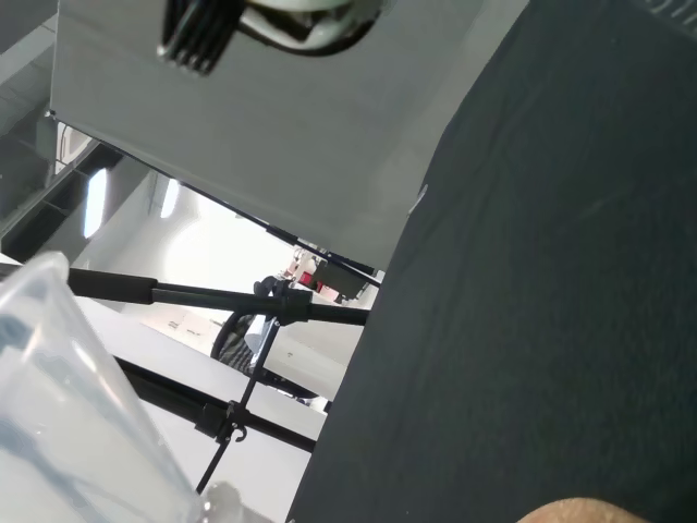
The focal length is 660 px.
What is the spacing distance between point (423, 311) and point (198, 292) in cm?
33.4

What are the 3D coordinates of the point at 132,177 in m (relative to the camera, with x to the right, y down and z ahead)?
(-1.807, -0.709, 5.524)

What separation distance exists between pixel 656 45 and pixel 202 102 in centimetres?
126.3

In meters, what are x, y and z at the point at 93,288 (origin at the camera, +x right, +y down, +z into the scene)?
(-0.274, 0.027, 0.710)

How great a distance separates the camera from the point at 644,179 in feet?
0.774

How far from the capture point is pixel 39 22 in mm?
4401

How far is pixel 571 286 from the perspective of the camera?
0.812 ft

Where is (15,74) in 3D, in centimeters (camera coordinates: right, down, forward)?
(-214.5, -120.6, 429.6)

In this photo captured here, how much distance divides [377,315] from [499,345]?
13.37 inches

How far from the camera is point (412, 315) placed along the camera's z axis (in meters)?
0.481

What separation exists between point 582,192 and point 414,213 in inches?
18.17

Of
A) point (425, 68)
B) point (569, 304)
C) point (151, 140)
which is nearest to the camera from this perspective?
point (569, 304)

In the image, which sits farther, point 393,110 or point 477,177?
point 393,110

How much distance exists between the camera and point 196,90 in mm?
1422

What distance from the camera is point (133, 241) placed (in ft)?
17.523

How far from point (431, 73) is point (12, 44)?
391.6 cm

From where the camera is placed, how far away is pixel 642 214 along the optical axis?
0.732 ft

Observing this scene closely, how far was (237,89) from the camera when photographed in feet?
4.521

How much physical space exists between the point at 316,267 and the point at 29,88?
90.16 inches

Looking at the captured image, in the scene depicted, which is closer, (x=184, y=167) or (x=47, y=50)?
(x=184, y=167)

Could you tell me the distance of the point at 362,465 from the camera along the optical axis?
1.319 ft

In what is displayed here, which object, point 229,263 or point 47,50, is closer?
point 47,50

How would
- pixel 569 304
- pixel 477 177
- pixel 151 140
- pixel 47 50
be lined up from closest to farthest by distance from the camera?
1. pixel 569 304
2. pixel 477 177
3. pixel 151 140
4. pixel 47 50
